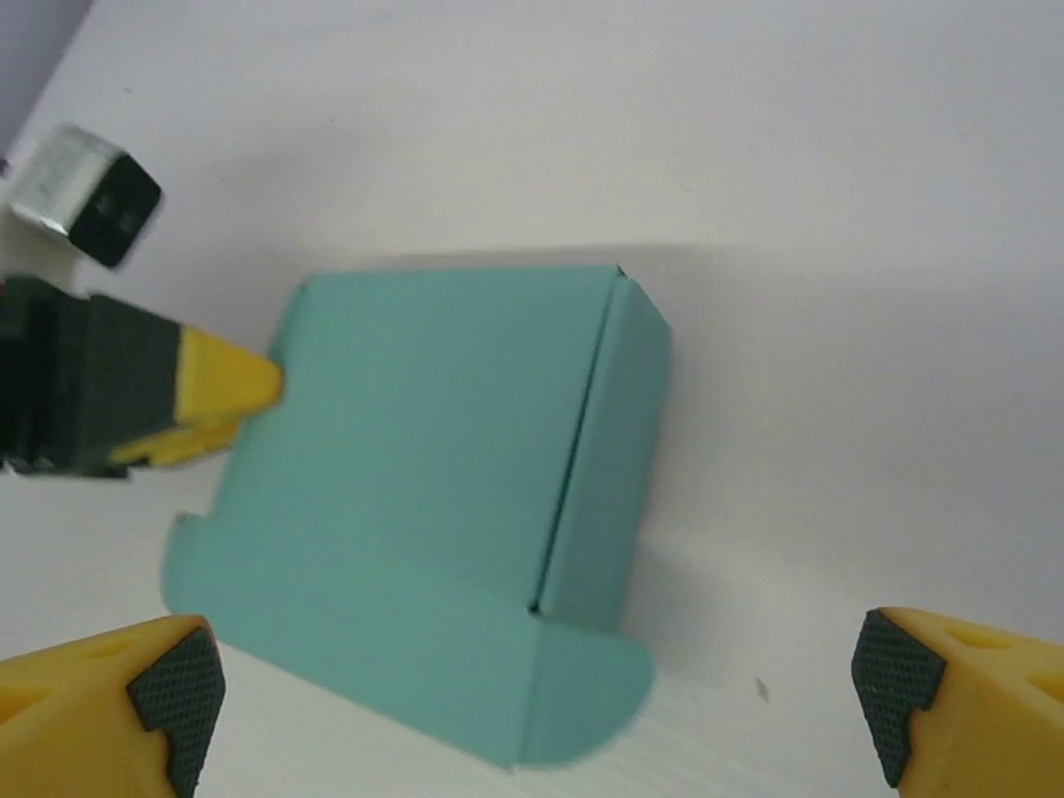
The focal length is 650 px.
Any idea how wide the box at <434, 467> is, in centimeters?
15.2
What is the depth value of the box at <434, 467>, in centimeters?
19.6
